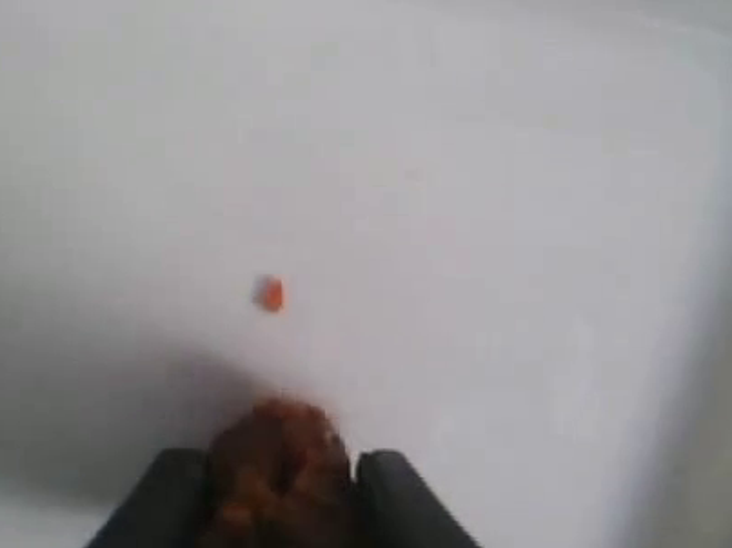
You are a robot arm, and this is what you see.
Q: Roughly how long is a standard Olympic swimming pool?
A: A standard Olympic swimming pool is 50 metres long.
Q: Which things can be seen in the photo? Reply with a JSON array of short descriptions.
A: ["dark gripper fingers", "reddish-brown lump", "small orange-red piece", "white surface"]
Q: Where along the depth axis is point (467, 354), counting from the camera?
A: Maybe 128 millimetres.
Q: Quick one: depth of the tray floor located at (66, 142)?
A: I'd estimate 117 millimetres.
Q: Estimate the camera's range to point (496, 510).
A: Approximately 135 millimetres.
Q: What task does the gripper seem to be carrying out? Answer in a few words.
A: Gripping a lump over a white surface
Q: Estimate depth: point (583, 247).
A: About 123 millimetres.
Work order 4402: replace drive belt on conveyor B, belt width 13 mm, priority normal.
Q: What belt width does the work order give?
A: The work order gives a belt width of 13 mm.
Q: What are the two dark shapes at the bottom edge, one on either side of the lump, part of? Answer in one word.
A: Gripper
